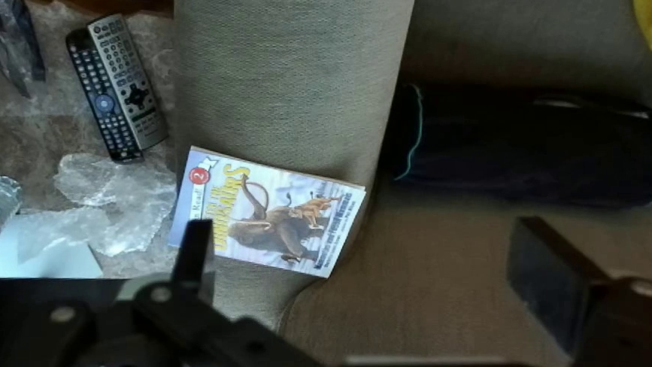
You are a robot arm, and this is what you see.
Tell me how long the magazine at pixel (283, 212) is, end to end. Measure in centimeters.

23.5 cm

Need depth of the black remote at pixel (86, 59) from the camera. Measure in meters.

0.741 m

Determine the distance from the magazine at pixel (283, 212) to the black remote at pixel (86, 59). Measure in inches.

13.2 in

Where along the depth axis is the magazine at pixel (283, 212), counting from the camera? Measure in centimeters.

73.6 cm

